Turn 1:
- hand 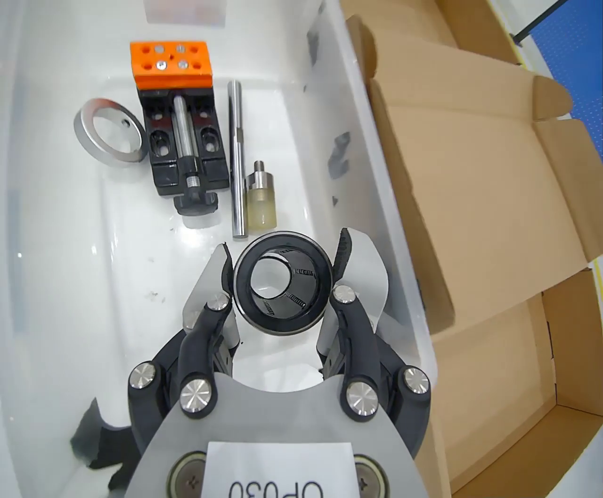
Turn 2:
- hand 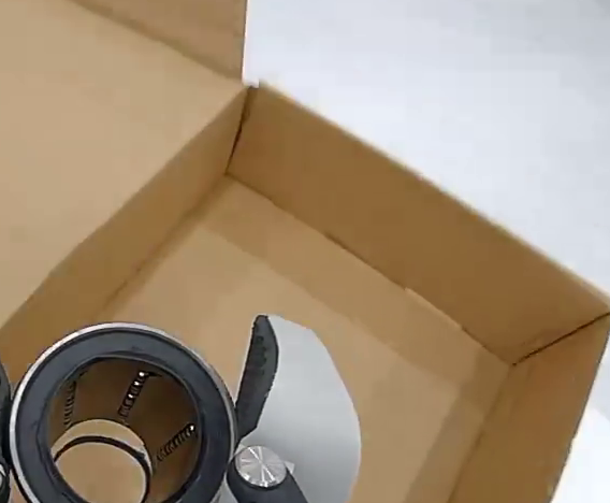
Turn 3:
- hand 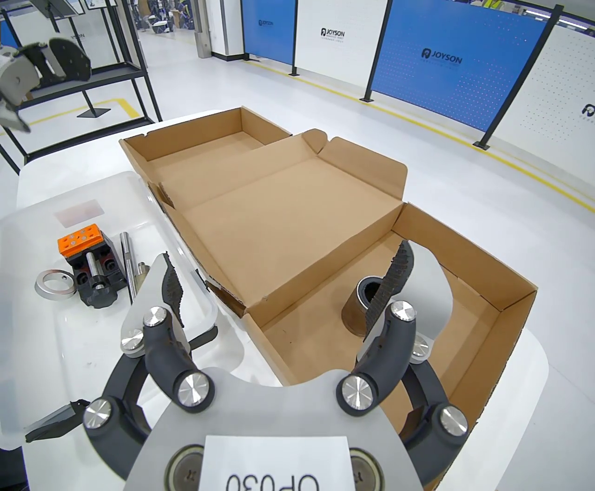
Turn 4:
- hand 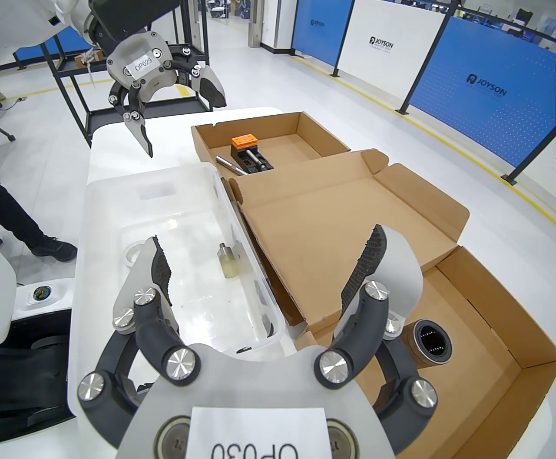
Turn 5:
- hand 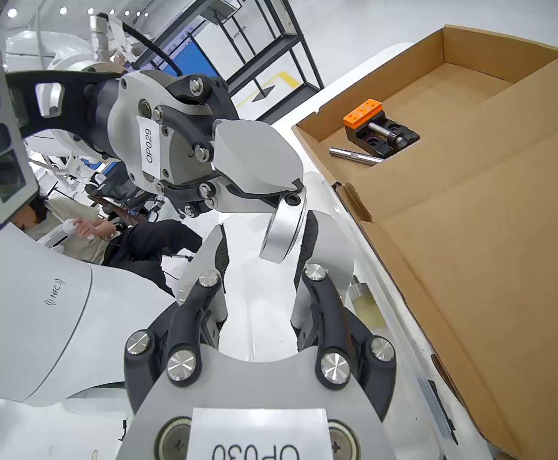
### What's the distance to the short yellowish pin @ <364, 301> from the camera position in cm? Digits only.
22.2

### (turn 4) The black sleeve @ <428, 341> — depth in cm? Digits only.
23.9

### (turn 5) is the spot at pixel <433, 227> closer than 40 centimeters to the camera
Yes

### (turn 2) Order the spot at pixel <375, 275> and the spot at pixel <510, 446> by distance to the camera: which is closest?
spot at pixel <510, 446>

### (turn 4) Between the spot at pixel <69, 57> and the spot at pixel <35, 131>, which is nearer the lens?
spot at pixel <69, 57>

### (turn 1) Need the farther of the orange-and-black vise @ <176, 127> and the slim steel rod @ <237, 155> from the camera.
slim steel rod

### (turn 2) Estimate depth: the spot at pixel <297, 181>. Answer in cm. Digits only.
32.7

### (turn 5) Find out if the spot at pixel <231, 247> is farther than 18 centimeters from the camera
Yes

